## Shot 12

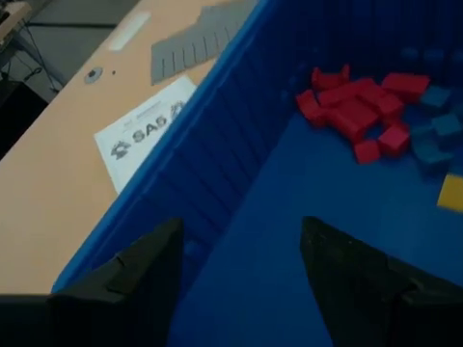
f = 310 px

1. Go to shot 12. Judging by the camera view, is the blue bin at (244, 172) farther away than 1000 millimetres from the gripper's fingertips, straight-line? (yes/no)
No
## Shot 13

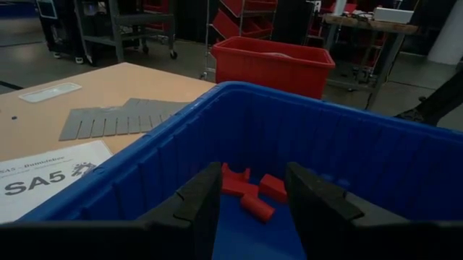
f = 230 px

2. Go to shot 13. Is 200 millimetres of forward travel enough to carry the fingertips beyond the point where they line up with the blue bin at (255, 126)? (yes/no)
No
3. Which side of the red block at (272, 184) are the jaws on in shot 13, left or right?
Left
